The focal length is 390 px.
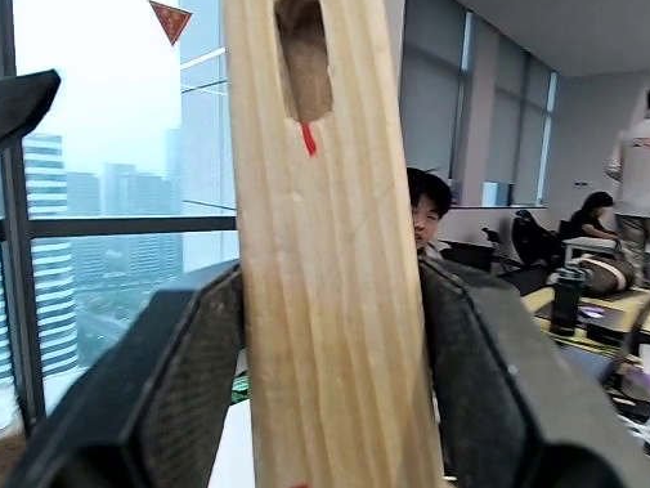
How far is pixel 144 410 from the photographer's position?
0.179 feet

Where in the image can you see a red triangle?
(171, 19)

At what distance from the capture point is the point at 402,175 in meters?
0.086

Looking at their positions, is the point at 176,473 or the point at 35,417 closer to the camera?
the point at 176,473

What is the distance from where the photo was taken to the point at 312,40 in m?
0.094

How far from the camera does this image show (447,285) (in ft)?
0.252

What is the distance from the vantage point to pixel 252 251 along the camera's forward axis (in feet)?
0.286

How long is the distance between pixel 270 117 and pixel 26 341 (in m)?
1.423

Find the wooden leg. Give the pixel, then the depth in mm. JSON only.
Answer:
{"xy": [321, 246], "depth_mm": 86}

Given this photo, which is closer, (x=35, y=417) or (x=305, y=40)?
(x=305, y=40)

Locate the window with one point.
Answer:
[89, 170]

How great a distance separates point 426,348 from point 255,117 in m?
0.063

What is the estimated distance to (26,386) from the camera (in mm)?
1167

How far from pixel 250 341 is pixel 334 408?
0.023 metres

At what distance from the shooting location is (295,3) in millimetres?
92

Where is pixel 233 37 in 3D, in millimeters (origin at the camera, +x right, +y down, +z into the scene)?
(-21, -47, 90)

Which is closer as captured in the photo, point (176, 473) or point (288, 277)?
point (176, 473)

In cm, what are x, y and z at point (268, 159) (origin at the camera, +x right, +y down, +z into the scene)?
(-1.3, -1.9, 8.8)

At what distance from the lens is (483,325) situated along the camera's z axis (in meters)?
0.063

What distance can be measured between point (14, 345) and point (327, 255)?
1457mm
